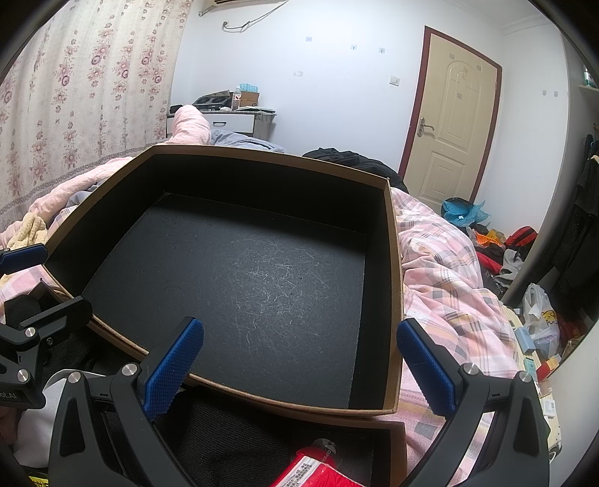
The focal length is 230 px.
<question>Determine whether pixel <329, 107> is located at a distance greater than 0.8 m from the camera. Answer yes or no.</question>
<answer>yes</answer>
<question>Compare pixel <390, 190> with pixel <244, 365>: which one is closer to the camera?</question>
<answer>pixel <244, 365></answer>
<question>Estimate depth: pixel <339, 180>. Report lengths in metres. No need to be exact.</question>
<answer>around 0.24 m</answer>
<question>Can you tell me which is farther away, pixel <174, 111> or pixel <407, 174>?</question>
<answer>pixel <407, 174></answer>
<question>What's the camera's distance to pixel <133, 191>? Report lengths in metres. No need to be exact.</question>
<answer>around 0.24 m</answer>
